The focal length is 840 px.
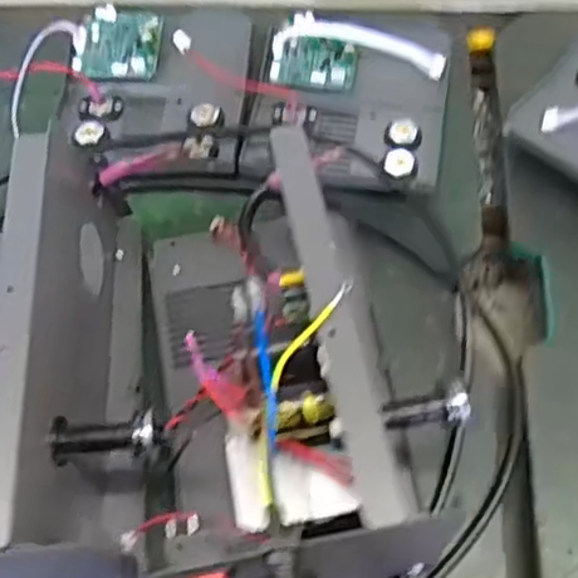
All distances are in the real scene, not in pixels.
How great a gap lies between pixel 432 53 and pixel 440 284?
211 millimetres

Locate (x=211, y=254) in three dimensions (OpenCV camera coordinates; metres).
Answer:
(-0.060, -0.027, 0.653)

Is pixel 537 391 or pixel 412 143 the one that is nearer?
pixel 537 391

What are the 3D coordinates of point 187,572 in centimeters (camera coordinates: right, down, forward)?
(-4.7, 13.2, 39.4)

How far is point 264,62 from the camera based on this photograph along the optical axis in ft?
2.324

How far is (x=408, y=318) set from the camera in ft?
2.026

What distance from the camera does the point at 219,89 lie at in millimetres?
703

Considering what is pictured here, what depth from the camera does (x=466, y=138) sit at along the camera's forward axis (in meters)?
0.688

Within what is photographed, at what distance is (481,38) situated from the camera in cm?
77.9

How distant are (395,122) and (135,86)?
0.228 m

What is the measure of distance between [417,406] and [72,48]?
450mm

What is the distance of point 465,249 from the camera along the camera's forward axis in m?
0.644

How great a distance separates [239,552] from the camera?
0.400m

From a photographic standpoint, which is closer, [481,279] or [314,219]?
[314,219]

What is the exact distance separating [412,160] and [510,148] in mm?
84

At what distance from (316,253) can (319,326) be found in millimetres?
45

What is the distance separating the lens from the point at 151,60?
0.714 m

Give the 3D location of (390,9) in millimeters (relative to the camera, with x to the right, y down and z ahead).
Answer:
(94, -261, 771)

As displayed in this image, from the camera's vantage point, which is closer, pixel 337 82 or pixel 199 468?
pixel 199 468

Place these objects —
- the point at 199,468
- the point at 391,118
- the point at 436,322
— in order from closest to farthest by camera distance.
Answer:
1. the point at 199,468
2. the point at 436,322
3. the point at 391,118

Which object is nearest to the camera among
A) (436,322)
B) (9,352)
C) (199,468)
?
(9,352)

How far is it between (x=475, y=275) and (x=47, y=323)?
407 millimetres

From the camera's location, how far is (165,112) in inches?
27.92
